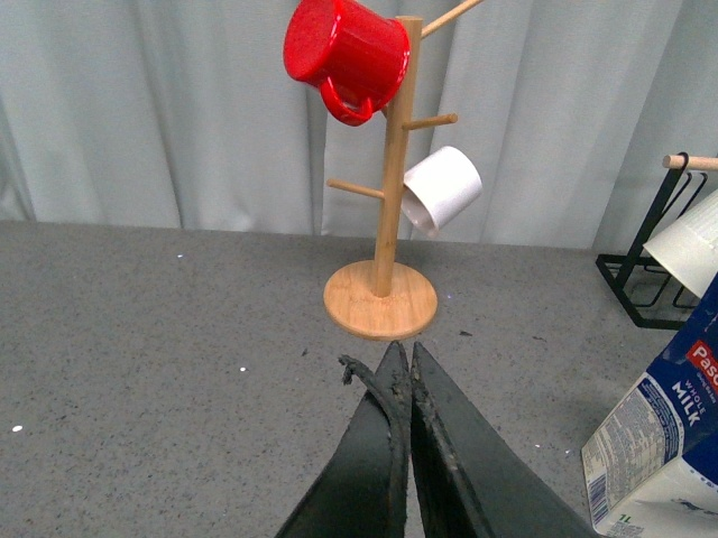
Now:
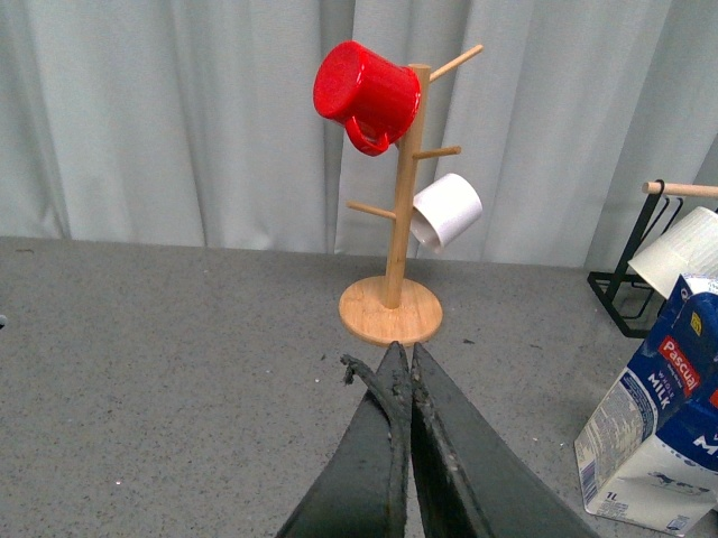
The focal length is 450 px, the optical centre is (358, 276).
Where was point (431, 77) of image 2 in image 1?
[423, 32]
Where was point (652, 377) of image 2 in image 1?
[677, 386]
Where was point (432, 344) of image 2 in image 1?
[425, 337]
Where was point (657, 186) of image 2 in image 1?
[680, 160]
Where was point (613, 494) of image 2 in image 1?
[626, 517]
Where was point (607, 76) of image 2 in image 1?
[626, 34]
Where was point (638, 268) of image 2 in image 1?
[654, 251]
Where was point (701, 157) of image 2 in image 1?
out of view
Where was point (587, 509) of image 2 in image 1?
[595, 528]
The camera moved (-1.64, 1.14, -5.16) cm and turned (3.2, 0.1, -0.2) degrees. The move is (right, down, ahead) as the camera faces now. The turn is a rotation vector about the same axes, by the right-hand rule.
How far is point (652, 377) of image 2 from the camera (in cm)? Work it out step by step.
Match in image 1: (677, 386)
Lens distortion: small
Corrected for the turn = (677, 386) rotated by (-3.2, -0.1, 0.2) degrees = (680, 414)
Disparity in y = 414 - 377 = 37 px
Pixels from centre = 414 - 276 = 138 px
Depth = (focal length * move down - pixels from centre * move ahead) / disparity = (450 * 1.14 - 138 * (-5.16)) / 37 = (513 - (-712.08)) / 37 = 1225.08 / 37 = 33.1 cm
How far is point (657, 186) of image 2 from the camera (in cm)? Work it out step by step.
Match in image 1: (680, 160)
Lens distortion: small
Corrected for the turn = (680, 160) rotated by (-3.2, -0.1, 0.2) degrees = (675, 188)
Disparity in x = 675 - 657 = 18 px
Pixels from centre = 675 - 358 = 317 px
Depth = (focal length * move right - pixels from centre * move ahead) / disparity = (450 * (-1.64) - 317 * (-5.16)) / 18 = (-738 - (-1635.72)) / 18 = 897.72 / 18 = 49.9 cm
